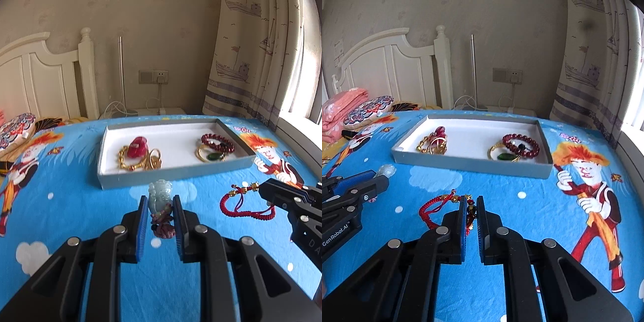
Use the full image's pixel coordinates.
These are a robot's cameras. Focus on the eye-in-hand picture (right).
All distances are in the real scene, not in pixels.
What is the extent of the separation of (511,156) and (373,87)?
1.327 meters

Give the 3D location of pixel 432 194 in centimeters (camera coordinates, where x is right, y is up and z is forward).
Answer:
(-7.5, -5.1, 21.6)

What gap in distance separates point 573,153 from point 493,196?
0.707 feet

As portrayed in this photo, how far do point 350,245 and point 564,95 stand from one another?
787 mm

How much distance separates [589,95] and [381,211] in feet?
2.398

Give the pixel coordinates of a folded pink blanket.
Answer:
(336, 111)

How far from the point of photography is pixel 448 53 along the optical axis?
29.32 inches

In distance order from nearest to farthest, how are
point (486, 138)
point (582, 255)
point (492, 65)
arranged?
point (582, 255)
point (486, 138)
point (492, 65)

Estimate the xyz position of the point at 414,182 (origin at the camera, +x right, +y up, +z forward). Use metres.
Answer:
(-0.113, -0.036, 0.234)

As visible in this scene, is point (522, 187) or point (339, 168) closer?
point (522, 187)

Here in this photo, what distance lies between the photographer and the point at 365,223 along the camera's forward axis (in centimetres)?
16.4

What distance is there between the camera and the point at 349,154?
30.4 cm

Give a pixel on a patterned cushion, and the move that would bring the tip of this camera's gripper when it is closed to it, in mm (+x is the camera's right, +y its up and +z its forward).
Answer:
(370,111), offset (-607, 318, 516)

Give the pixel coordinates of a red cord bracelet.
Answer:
(436,206)

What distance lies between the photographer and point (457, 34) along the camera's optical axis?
674mm

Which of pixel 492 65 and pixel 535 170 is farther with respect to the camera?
pixel 492 65

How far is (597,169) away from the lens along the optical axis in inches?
10.10

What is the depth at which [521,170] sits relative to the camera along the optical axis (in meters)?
0.234

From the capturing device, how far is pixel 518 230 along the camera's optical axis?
0.569 ft

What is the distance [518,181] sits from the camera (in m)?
0.238
